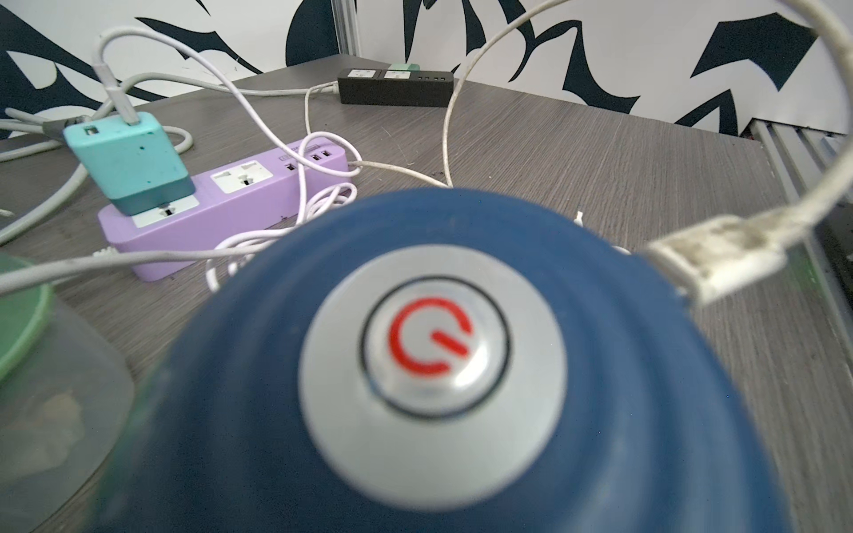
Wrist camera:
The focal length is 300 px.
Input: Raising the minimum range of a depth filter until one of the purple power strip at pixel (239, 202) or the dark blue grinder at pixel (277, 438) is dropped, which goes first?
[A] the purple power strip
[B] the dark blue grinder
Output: B
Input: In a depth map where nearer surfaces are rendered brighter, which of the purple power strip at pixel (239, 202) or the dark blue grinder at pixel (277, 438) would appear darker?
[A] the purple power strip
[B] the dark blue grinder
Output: A
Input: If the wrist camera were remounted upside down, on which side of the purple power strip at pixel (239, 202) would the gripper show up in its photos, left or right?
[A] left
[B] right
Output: A
